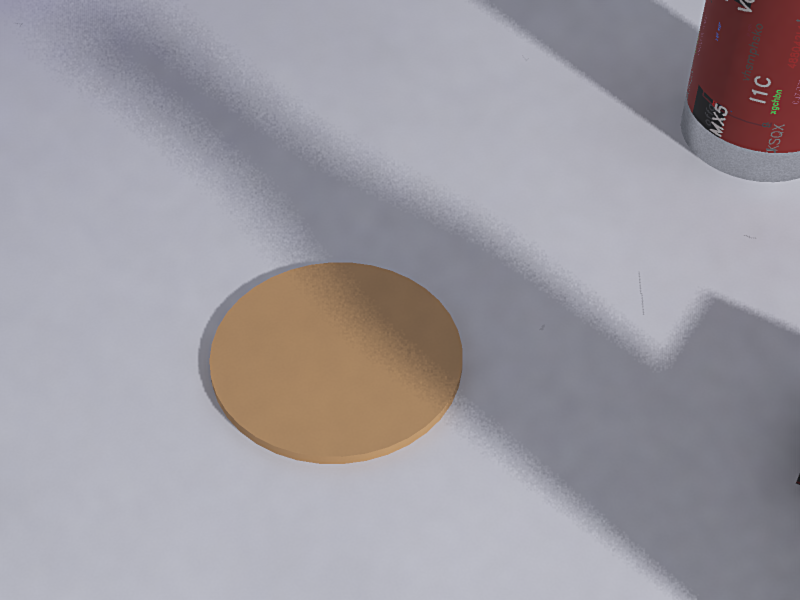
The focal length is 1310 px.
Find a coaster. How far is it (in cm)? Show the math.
Location: (336, 363)
Endpoints: (210, 363), (462, 363)
Size in the image = 462 - 210 = 252 px
Physical size ~ 8.5 cm
Depth = focal length * physical size / size in the image = 1310 * 8.5 / 252 = 44.2 cm
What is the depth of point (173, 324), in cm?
45.8
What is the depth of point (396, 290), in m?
0.463
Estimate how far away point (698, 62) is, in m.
0.499
